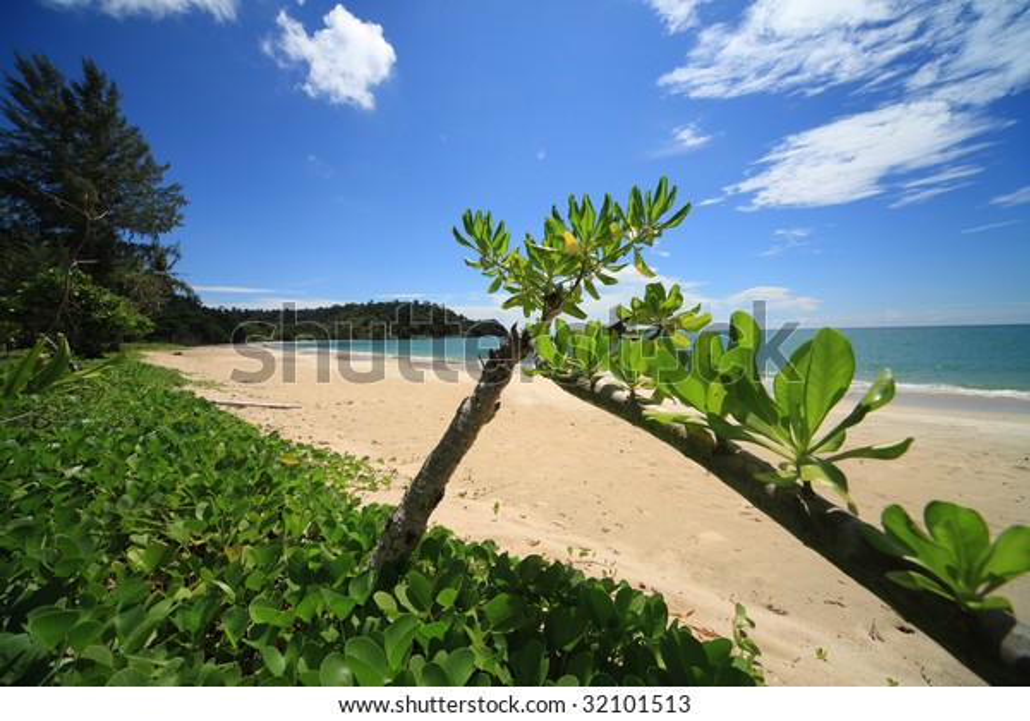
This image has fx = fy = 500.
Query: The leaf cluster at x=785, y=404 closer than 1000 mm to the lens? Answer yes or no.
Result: yes
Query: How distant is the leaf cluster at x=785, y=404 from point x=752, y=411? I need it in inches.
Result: They're about 1.7 in apart.
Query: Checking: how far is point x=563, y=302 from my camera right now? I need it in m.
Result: Looks like 0.835 m.
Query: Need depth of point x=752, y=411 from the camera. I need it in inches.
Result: Point x=752, y=411 sits about 22.4 in away.
